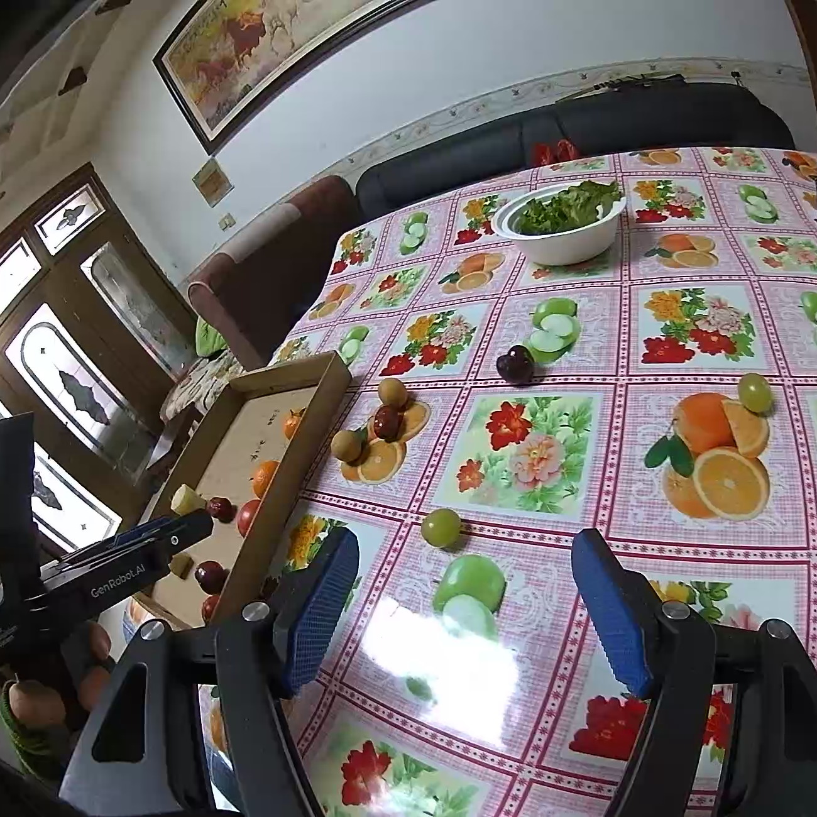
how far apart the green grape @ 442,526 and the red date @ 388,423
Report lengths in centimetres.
11.7 centimetres

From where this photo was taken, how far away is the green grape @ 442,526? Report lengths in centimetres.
21.9 centimetres

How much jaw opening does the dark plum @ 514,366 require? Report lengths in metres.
0.028 metres

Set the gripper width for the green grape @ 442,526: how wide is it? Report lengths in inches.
0.9 inches

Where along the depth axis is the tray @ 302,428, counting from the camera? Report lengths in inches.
12.5 inches

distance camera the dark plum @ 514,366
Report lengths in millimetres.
279 millimetres

